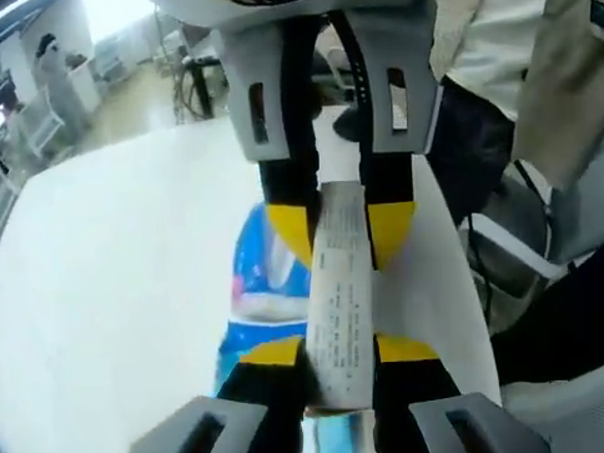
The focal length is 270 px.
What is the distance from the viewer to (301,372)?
89 millimetres

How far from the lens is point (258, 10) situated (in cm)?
6.1

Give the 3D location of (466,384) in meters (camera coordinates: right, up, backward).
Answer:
(0.150, -0.156, -0.182)

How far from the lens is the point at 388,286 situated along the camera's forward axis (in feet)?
0.830

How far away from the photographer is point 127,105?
2.361 metres

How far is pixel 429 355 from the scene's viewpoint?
3.06 inches

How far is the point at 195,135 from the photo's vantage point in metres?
0.442

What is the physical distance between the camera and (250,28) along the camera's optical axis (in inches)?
3.03

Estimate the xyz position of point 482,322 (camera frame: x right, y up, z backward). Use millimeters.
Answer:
(184, -103, -213)

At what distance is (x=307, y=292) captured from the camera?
0.221 m

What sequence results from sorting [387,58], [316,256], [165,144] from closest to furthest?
[387,58] → [316,256] → [165,144]

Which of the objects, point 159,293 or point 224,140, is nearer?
point 159,293

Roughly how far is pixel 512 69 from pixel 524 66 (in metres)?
0.027

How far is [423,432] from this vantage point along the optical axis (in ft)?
0.133

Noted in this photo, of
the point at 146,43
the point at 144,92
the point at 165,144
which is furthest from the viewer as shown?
the point at 146,43

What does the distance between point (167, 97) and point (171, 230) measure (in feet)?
8.598

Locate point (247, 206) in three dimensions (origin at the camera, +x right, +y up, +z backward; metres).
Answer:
(-0.070, 0.025, -0.331)

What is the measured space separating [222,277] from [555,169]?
645mm

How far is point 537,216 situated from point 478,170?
0.511 meters

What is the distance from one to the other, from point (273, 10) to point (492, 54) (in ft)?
1.471

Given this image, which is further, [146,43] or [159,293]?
[146,43]

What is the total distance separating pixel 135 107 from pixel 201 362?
120.01 inches

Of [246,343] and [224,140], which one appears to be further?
[224,140]
